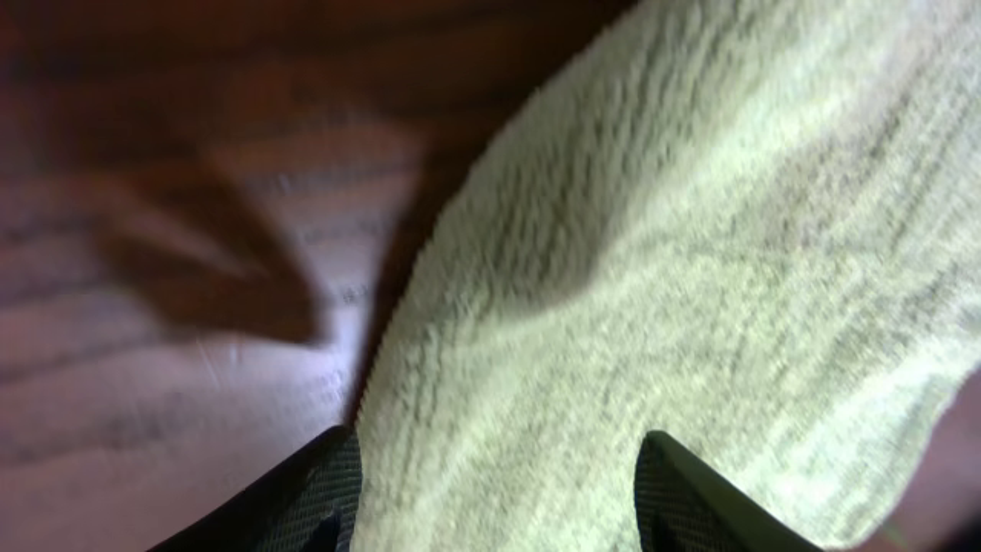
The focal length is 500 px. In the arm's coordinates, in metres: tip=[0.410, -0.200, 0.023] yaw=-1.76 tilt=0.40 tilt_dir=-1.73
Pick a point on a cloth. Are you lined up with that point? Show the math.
Cloth: at (696, 276)
Where the gripper would land: (469, 418)
Error right in the picture ≈ 0.069 m
Error up in the picture ≈ 0.015 m
Picture right, in the arm's axes = (cos(yaw), sin(yaw)) = (cos(-1.76), sin(-1.76)) = (-0.188, -0.982)
Picture up, in the arm's axes = (-sin(yaw), cos(yaw)) = (0.982, -0.188)
Move = error right × picture right + error up × picture up = 0.069 × (-0.188, -0.982) + 0.015 × (0.982, -0.188) = (0.002, -0.071) m
Target = tip + move = (0.410, -0.200) + (0.002, -0.071) = (0.412, -0.271) m
Distance to move = √(0.002² + (-0.071)²) = 0.071 m
Lined up (within 0.02 m)? 0.071 ≥ 0.02, so no
